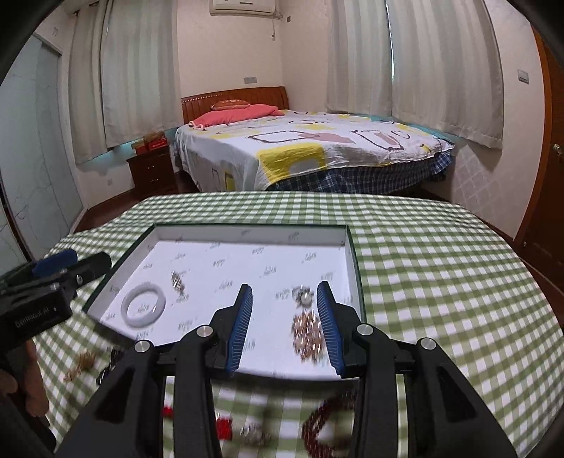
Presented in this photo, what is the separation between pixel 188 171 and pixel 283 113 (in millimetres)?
1181

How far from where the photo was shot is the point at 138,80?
1412 millimetres

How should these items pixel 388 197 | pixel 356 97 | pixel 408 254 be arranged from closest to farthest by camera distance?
pixel 408 254, pixel 388 197, pixel 356 97

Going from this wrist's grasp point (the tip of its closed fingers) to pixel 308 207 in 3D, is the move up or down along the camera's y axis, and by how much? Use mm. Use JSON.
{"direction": "up", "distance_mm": 98}

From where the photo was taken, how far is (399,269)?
262 mm

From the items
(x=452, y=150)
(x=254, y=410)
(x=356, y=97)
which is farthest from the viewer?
(x=356, y=97)

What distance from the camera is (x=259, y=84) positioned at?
7.473ft

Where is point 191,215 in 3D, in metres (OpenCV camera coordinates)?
(-0.213, -0.048, 0.459)

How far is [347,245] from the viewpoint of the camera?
0.951 ft

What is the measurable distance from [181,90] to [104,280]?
2.525m

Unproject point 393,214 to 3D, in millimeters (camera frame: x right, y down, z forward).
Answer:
(224, -45, 407)

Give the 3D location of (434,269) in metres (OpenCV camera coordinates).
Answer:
(0.213, 0.047, 0.254)

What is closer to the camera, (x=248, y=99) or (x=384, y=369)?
(x=384, y=369)

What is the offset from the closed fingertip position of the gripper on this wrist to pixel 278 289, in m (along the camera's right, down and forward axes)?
(-0.009, 0.026, 0.122)

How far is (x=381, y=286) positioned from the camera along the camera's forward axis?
0.796 ft

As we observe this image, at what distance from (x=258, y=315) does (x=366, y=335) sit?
0.550 feet

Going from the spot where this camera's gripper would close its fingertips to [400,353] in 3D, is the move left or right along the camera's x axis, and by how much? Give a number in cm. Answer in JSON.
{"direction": "right", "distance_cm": 4.3}

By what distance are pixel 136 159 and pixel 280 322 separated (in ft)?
7.220

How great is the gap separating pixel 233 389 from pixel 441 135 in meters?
1.725

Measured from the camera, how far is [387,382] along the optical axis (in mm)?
50

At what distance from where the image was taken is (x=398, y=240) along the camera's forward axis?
12.43 inches

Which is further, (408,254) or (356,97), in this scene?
(356,97)

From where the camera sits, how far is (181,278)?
27.1 centimetres

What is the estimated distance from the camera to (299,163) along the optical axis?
590 mm

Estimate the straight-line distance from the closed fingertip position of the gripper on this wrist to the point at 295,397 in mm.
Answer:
102

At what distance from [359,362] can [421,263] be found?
0.869 ft

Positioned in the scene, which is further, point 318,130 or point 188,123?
point 188,123
